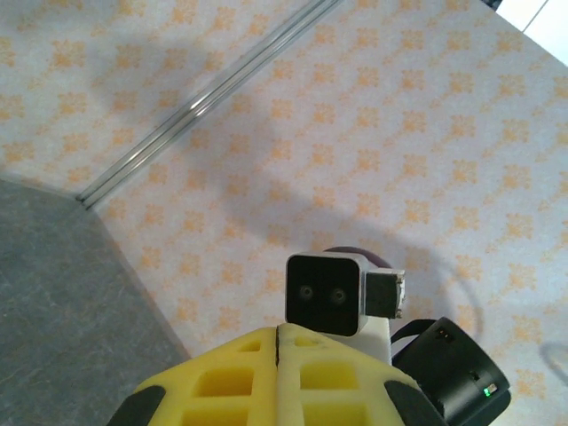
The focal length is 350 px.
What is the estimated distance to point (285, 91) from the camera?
780 mm

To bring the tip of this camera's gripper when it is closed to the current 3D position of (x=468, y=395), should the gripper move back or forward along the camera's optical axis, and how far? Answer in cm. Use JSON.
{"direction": "forward", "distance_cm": 11.6}

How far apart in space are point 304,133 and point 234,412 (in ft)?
2.40

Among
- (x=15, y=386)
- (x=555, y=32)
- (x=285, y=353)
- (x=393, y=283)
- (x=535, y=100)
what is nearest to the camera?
(x=285, y=353)

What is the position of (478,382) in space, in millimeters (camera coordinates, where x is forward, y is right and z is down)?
(211, 121, 103)

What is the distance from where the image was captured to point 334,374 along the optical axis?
0.07m

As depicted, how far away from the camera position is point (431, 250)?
67.6cm

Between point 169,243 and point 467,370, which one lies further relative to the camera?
point 169,243

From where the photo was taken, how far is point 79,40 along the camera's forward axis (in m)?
0.52

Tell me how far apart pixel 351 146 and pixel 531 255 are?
397mm

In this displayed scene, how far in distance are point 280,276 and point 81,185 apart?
479 millimetres

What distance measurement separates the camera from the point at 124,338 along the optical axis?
54.7 cm

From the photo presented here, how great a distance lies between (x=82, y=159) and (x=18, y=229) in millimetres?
237

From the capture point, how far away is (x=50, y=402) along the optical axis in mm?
367

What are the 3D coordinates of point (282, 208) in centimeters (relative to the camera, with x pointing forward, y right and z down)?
(73.9, 0.6, -1.2)

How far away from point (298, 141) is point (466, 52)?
1.305 feet

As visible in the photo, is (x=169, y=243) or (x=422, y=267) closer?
(x=422, y=267)

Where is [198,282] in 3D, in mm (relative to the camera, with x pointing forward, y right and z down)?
(739, -172, 146)

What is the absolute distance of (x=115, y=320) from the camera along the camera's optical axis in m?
0.56

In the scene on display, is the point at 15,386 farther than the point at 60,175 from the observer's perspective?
No

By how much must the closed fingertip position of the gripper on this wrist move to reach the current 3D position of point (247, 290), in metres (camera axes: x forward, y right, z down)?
(0.627, -0.068, 0.124)

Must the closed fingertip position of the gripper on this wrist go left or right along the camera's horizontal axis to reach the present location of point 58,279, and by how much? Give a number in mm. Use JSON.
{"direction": "left", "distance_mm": 328}

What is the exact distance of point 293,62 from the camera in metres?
0.79

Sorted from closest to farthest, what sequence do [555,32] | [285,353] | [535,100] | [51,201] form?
[285,353] < [51,201] < [535,100] < [555,32]

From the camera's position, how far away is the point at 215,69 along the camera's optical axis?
753mm

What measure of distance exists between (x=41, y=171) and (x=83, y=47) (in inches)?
10.54

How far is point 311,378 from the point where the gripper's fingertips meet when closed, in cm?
2.3
